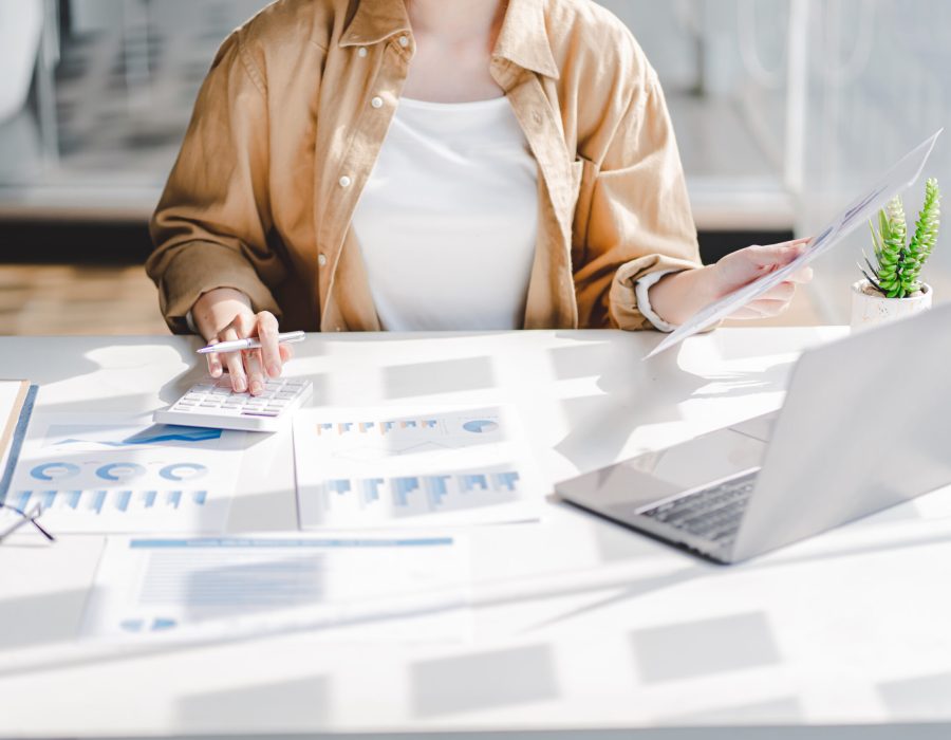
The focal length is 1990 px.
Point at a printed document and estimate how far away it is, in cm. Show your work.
Position in the image: (280, 587)
Edge pixels: (93, 590), (467, 584)
Size in pixels = √((467 − 93)² + (590 − 584)²) = 374 px
Real size ≈ 27.8 cm
Distance = focal length × real size ÷ size in pixels = 1990 × 27.8 ÷ 374 = 147.9 cm
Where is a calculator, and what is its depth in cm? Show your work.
Position in the image: (237, 405)
Edge pixels: (154, 413), (309, 396)
Size in pixels = √((309 − 154)² + (413 − 396)²) = 156 px
Real size ≈ 13.6 cm
Distance = focal length × real size ÷ size in pixels = 1990 × 13.6 ÷ 156 = 173.5 cm
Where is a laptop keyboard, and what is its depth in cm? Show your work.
Position in the image: (709, 510)
Edge pixels: (644, 515), (748, 498)
Size in pixels = √((748 − 644)² + (515 − 498)²) = 105 px
Real size ≈ 8.4 cm
Distance = focal length × real size ÷ size in pixels = 1990 × 8.4 ÷ 105 = 159.2 cm
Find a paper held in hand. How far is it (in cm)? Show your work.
Position in the image: (816, 245)
Edge pixels: (645, 357), (943, 129)
Size in pixels = √((943 − 645)² + (357 − 129)²) = 375 px
Real size ≈ 31.4 cm
Distance = focal length × real size ÷ size in pixels = 1990 × 31.4 ÷ 375 = 166.6 cm
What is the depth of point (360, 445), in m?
1.693
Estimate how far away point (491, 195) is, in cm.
207.7
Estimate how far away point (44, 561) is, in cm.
150.9
